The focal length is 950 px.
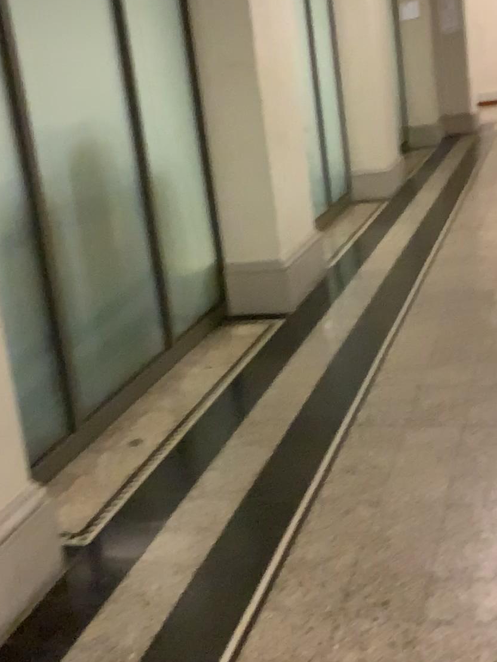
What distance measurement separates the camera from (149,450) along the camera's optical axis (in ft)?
12.0

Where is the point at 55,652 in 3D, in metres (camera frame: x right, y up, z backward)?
(-0.49, -0.80, -2.47)

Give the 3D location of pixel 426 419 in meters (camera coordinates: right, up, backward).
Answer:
(0.66, -0.33, -3.61)

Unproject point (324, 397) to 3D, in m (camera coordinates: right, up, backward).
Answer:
(0.31, -0.27, -3.96)

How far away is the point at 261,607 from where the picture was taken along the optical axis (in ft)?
8.40

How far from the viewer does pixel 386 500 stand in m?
3.04

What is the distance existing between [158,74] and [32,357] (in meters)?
1.76

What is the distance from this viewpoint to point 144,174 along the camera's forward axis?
4.38 meters

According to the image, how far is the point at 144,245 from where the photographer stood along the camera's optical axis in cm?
438

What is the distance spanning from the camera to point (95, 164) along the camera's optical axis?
393 cm

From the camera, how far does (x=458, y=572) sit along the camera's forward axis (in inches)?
102

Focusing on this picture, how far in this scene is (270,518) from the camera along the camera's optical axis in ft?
9.97

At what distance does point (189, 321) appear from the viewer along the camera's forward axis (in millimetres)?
4898
